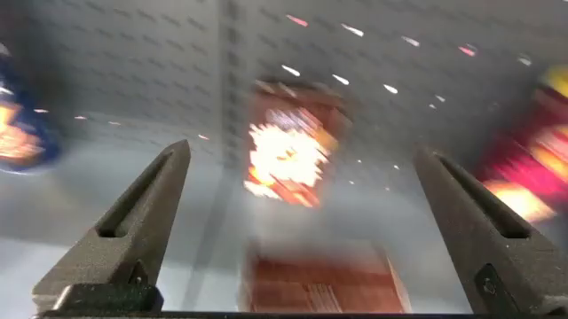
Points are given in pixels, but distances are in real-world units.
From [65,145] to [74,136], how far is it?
0.059 feet

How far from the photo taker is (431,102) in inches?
12.67

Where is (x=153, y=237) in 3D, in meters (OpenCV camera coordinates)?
(-0.038, 0.023, 0.085)

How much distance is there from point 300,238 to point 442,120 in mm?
221

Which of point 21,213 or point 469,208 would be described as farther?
point 21,213

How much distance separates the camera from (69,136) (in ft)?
1.336

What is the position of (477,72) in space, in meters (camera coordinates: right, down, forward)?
(0.198, -0.088, 0.293)

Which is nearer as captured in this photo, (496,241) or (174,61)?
(496,241)

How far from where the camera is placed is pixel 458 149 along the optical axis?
0.360 metres

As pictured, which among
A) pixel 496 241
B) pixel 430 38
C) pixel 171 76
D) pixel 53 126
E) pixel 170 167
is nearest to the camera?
pixel 496 241

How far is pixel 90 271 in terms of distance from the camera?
0.209ft

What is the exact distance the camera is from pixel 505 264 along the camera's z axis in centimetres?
7.1

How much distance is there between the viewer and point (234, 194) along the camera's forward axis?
1.293 feet

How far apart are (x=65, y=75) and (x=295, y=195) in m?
0.316

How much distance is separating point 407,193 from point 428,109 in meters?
0.141

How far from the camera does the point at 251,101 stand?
1.122 feet

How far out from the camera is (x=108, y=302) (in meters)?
0.057

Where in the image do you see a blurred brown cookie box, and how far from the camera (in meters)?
(288,146), 0.339 meters
